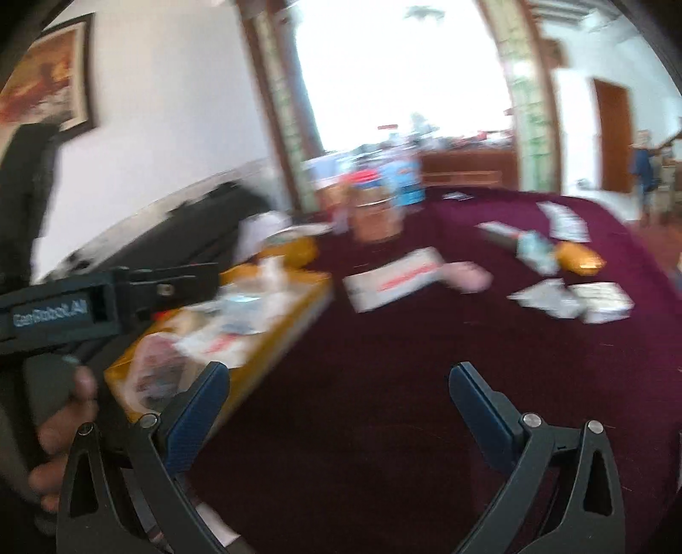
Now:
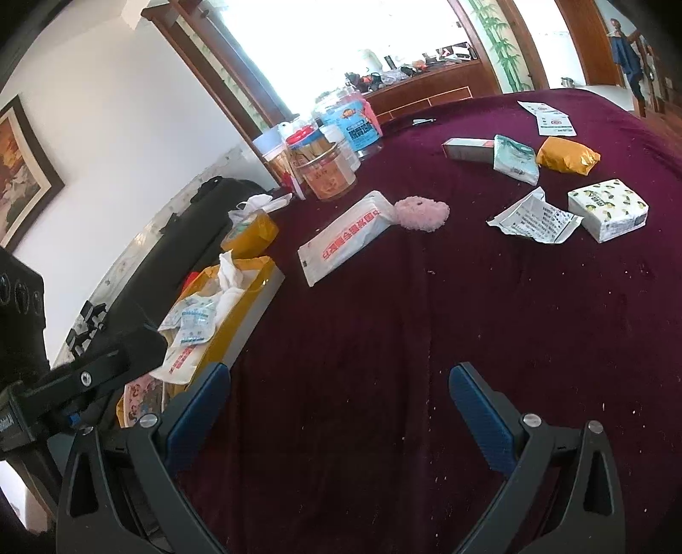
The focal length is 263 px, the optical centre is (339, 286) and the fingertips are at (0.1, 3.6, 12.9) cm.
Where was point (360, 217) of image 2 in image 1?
[419, 267]
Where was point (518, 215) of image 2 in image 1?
[533, 295]
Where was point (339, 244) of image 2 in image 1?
[396, 283]
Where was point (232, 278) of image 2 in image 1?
[284, 282]
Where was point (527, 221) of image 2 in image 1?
[541, 300]
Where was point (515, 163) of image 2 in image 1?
[535, 256]
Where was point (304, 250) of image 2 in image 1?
[357, 280]
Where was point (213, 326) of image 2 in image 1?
[265, 321]
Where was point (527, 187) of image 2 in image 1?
[542, 276]
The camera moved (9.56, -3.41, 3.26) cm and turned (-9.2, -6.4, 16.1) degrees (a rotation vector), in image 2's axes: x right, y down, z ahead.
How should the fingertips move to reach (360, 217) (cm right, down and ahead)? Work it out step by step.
Same point in image 1: (419, 267)
Lens distortion: small
With the camera's turn undone = (419, 267) rotated by (9.2, 6.4, -16.1) degrees = (440, 195)
Shift in x = 440 - 360 = 80 px
Pixels from centre = 440 - 339 = 101 px
Depth = (focal length × move right - pixels from centre × move ahead) / shift = (263 × 9.56 - 101 × 3.26) / 80 = (2514.28 - 329.26) / 80 = 2185.02 / 80 = 27.3 cm
Right of the camera ≈ 2.2 cm
Down from the camera ≈ -7.3 cm
Offset = (right, down, depth) - fingertips = (2.2, -7.3, 27.3) - (0.1, 3.6, 12.9) = (2.1, -10.9, 14.4) cm
Between the fingers? no
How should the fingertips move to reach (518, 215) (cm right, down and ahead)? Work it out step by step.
Same point in image 1: (533, 295)
Lens distortion: too large to triangulate
Depth ≈ 18.2 cm
Right of the camera ≈ 15.3 cm
Down from the camera ≈ -6.1 cm
Offset = (right, down, depth) - fingertips = (15.3, -6.1, 18.2) - (0.1, 3.6, 12.9) = (15.2, -9.7, 5.3) cm
Between the fingers? no
